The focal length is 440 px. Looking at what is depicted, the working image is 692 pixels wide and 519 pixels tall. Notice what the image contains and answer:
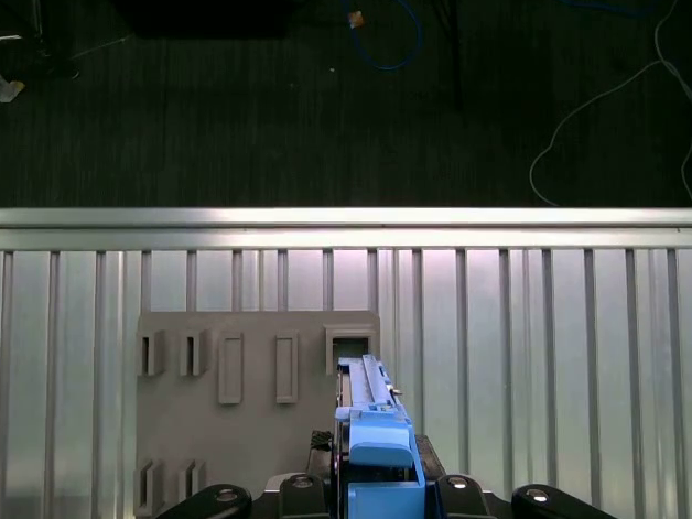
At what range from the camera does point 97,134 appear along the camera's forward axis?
119.7 centimetres

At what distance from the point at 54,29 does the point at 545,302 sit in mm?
1451

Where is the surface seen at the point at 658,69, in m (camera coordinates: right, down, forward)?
(0.931, -0.565, 1.294)

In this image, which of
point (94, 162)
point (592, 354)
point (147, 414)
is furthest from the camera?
point (94, 162)

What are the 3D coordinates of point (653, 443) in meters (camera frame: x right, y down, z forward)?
(0.282, 0.168, 0.393)

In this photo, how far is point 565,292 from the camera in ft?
1.301

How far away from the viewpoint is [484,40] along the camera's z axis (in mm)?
1261

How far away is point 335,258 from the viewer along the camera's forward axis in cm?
38.7

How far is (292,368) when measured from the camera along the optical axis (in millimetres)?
361

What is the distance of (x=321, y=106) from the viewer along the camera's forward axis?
1229 millimetres

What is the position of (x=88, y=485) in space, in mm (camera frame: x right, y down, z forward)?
(-220, 193, 365)

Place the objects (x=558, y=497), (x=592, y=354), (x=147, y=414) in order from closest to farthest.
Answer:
(x=558, y=497) < (x=147, y=414) < (x=592, y=354)

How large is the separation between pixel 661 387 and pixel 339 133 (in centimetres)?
100.3

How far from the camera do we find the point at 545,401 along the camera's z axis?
39.1 centimetres

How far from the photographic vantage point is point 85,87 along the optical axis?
120.3 cm

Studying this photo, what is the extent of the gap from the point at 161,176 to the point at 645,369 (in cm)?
117.0

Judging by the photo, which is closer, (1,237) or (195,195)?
(1,237)

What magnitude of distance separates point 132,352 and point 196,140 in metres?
0.959

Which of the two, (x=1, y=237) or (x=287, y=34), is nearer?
(x=1, y=237)

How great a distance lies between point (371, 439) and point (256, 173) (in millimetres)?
1155

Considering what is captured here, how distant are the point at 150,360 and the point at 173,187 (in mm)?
952

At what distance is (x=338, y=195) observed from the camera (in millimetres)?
1218

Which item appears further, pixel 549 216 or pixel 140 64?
pixel 140 64
